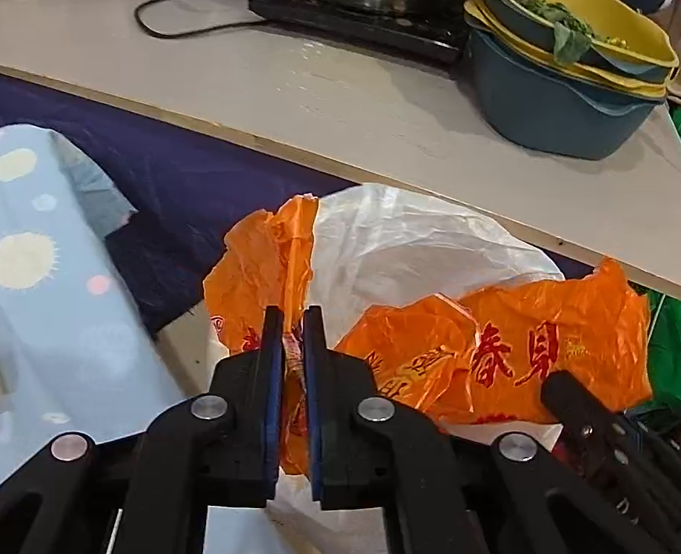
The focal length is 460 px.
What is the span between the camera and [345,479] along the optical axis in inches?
2.83

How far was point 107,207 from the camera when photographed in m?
0.527

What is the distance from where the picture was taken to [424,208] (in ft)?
1.151

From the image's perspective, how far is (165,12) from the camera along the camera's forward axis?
54.0 cm

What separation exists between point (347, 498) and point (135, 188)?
66.4cm

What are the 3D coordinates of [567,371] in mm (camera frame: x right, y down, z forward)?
(103, 46, 186)

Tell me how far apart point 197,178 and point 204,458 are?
0.551m

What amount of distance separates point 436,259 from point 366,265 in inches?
2.42

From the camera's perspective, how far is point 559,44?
0.951 ft

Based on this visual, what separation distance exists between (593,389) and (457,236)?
20.1 cm

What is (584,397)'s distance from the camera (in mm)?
168

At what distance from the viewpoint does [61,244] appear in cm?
32.7

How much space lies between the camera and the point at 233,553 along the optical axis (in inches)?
8.81

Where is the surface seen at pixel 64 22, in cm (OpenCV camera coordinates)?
(-41.8, -37.4, 52.0)

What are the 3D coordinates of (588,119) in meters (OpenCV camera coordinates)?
(0.230, -0.132, 0.354)

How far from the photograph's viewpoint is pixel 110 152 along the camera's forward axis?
0.596m

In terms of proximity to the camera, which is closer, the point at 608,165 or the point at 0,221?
the point at 0,221

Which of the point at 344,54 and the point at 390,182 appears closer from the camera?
the point at 390,182

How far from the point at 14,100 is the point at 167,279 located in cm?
43.2

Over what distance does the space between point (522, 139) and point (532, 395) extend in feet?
0.972

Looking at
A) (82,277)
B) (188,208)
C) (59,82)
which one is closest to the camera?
(82,277)

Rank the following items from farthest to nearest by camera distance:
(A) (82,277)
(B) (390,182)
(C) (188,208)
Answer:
(C) (188,208), (B) (390,182), (A) (82,277)

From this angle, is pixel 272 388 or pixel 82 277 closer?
pixel 272 388
